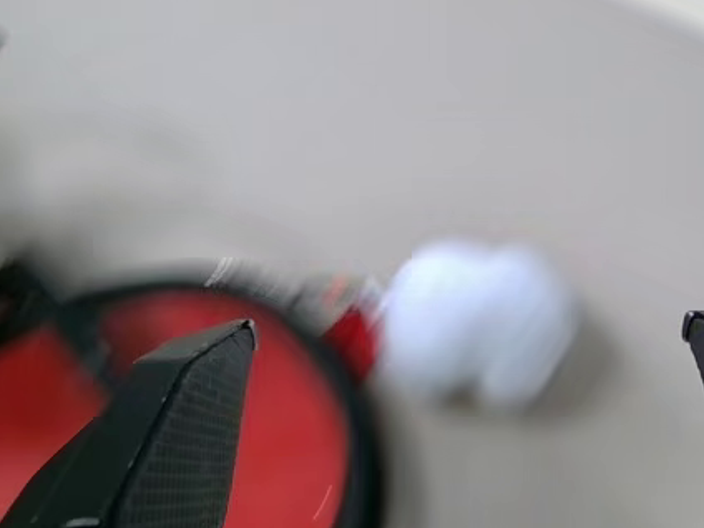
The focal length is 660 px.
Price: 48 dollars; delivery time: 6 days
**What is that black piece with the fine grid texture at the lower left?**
A gripper finger

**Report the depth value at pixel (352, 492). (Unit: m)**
0.200 m.

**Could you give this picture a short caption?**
A blurry view of a soft white lump beside a round red shape with a black rim on a pale surface.

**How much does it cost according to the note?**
It costs 48 dollars.

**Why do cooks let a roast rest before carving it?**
Resting helps the meat hold on to its juices when it is cut.

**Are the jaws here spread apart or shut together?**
Open, spread wide apart

